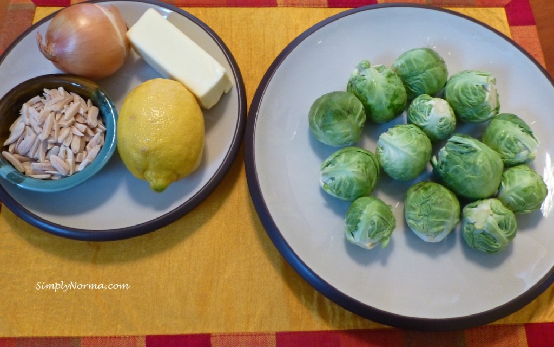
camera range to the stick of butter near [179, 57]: 16.3 inches
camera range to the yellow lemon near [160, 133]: 14.5 inches
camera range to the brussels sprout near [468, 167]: 14.8 inches
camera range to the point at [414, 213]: 14.9 inches
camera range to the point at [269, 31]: 19.2 inches
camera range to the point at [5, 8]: 19.2 inches
